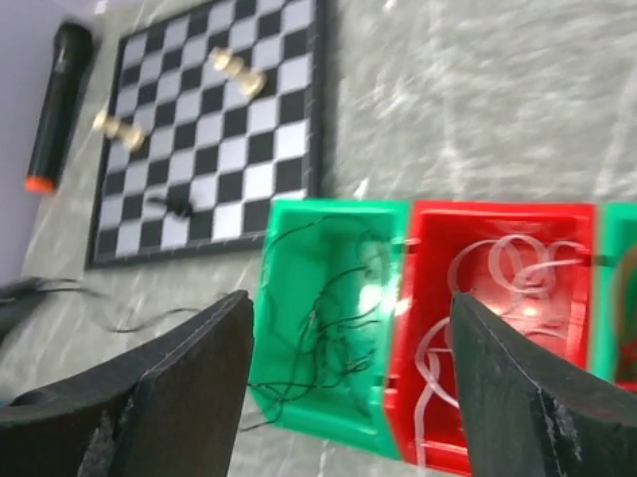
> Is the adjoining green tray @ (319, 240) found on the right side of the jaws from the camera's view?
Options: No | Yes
No
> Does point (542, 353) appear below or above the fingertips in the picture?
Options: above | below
below
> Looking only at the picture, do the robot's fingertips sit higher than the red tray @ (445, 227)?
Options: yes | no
no
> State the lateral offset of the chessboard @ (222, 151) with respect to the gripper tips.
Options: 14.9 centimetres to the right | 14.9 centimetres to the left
14.9 centimetres to the left
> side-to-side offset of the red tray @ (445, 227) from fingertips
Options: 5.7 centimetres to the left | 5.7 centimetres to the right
5.7 centimetres to the right
